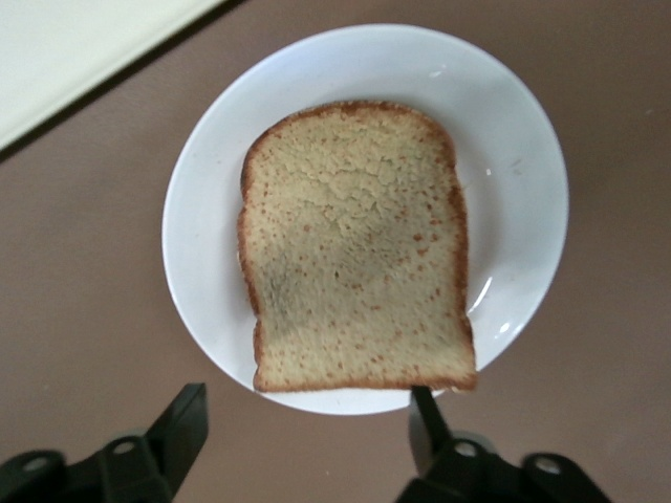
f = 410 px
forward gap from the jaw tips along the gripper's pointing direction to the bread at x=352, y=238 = 38 millimetres.
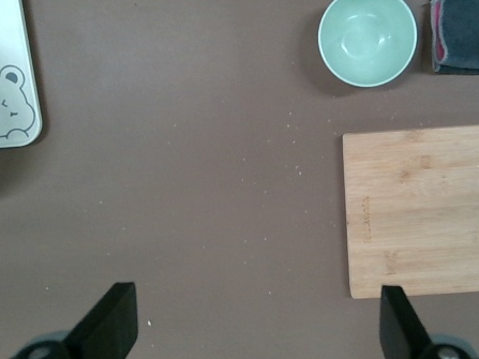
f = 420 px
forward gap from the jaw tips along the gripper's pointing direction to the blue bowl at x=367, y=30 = 393 millimetres.
